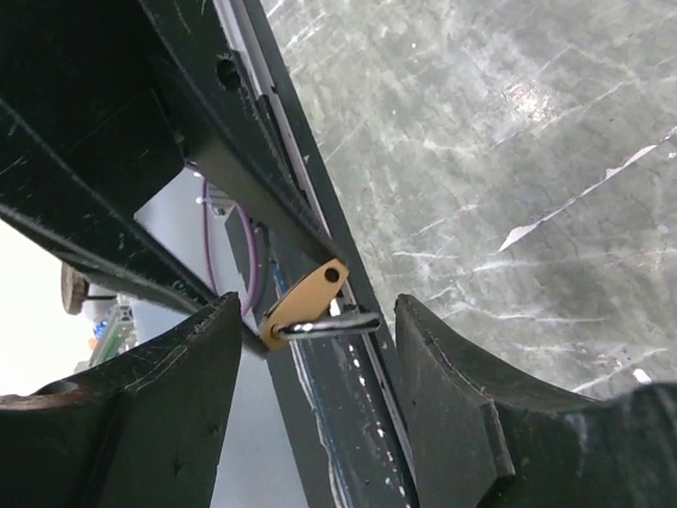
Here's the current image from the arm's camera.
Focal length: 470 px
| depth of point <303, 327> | 15.6 centimeters |
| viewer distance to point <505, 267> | 25.9 centimeters |
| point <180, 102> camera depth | 14.7 centimeters |
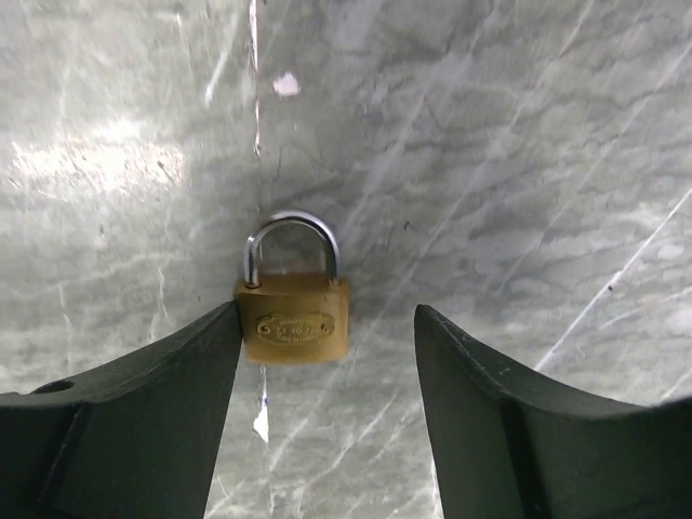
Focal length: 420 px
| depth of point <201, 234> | 13.6 centimeters |
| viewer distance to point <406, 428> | 19.6 centimeters |
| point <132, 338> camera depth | 15.5 centimeters |
